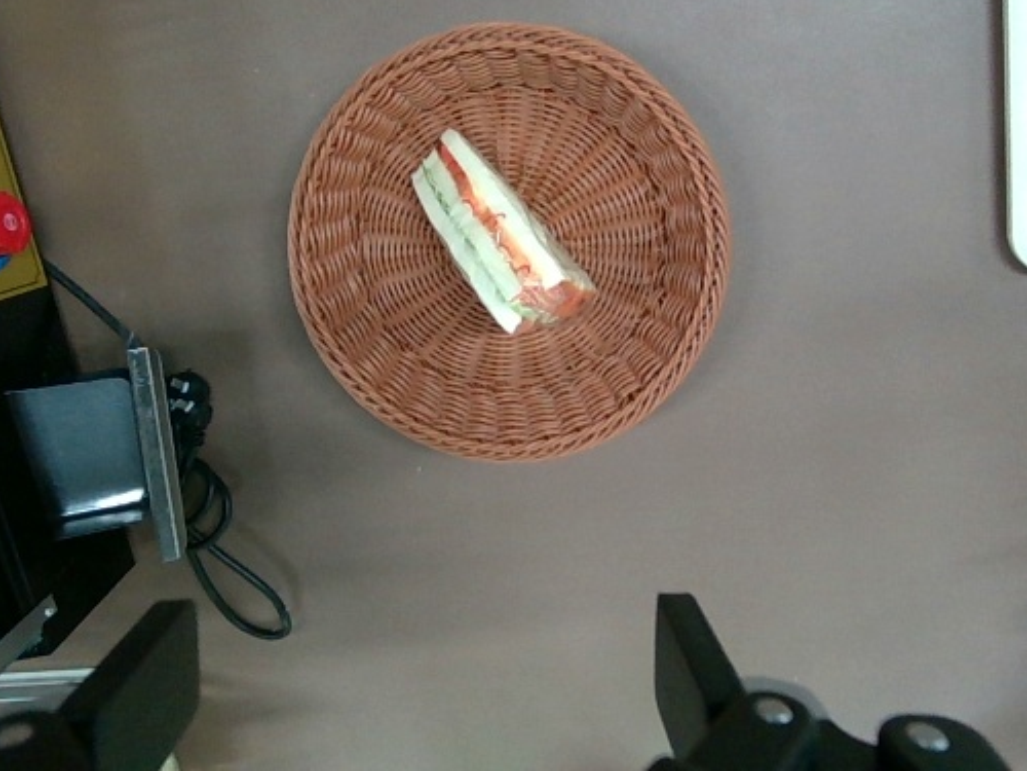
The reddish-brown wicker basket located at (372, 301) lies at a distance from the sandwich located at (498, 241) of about 14.2 cm.
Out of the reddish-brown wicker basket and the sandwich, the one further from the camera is the reddish-brown wicker basket.
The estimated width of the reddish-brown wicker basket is 29.0 cm.
